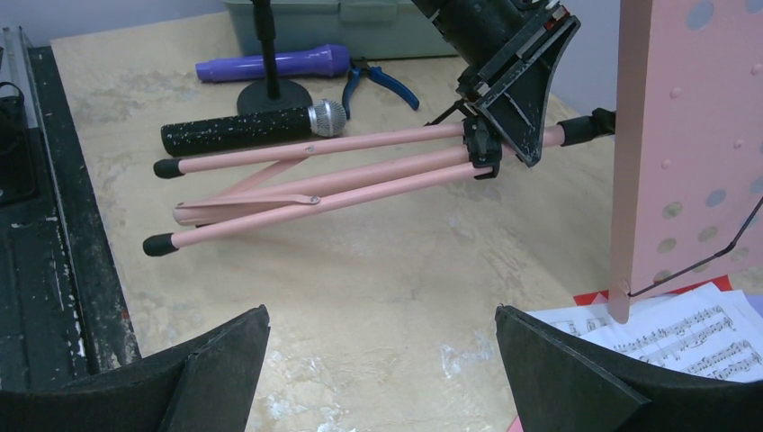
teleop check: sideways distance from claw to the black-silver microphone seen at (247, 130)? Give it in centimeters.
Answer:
18 cm to the left.
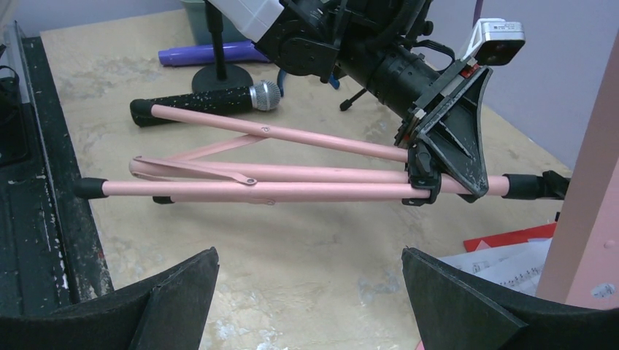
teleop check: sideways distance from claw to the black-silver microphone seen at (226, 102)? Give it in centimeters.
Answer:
14 cm to the left.
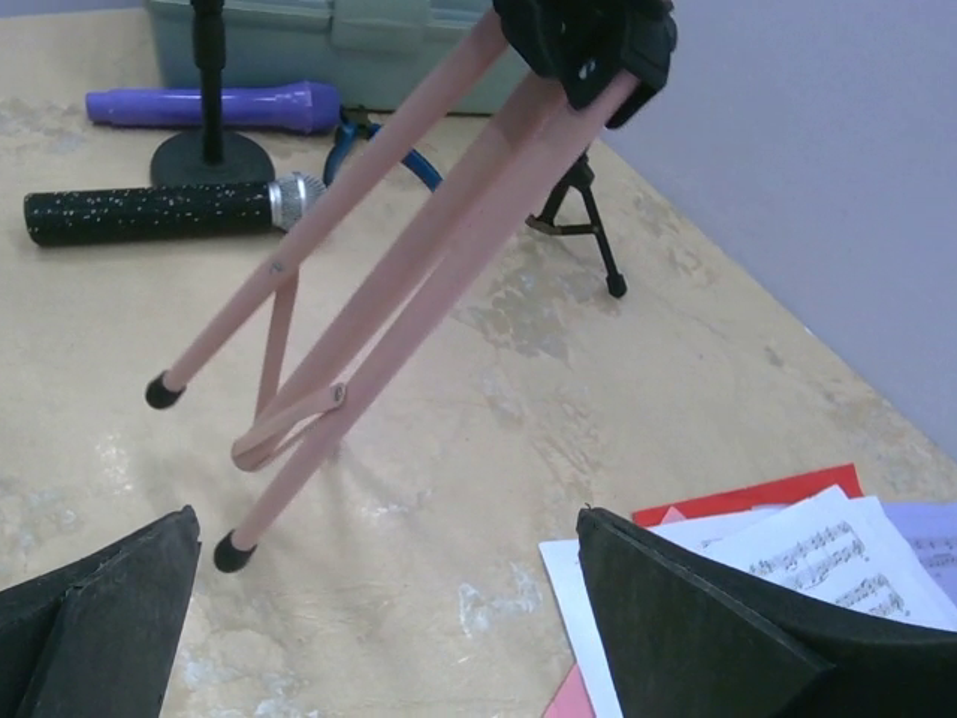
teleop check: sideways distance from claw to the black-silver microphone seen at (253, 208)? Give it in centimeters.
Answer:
11 cm to the left.
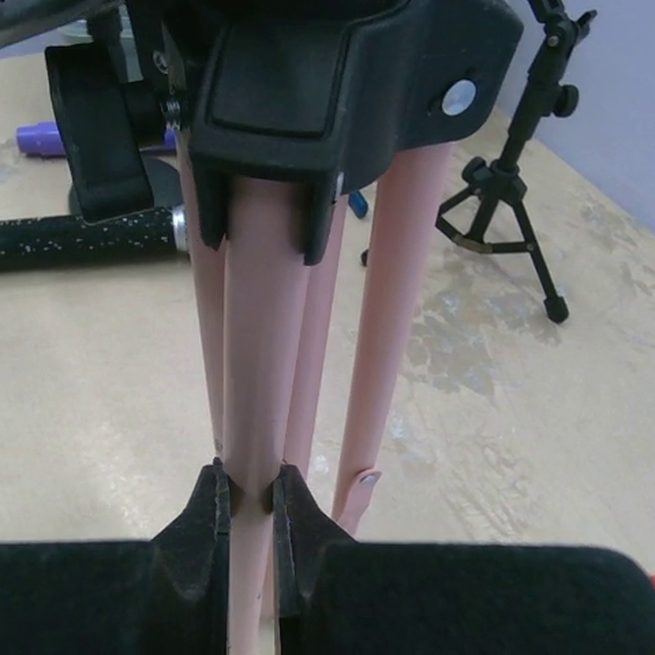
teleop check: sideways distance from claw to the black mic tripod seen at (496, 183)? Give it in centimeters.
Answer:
19 cm to the right.
